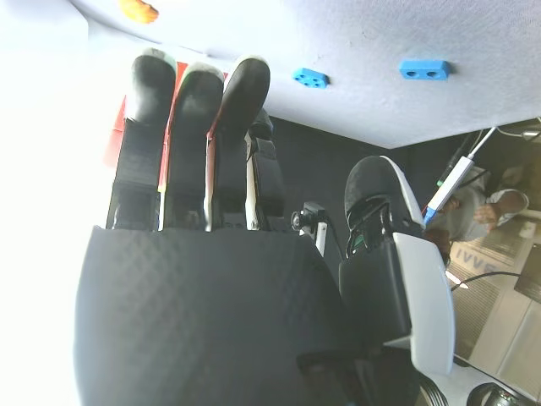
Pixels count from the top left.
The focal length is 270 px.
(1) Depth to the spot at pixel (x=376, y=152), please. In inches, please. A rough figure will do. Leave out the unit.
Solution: 41
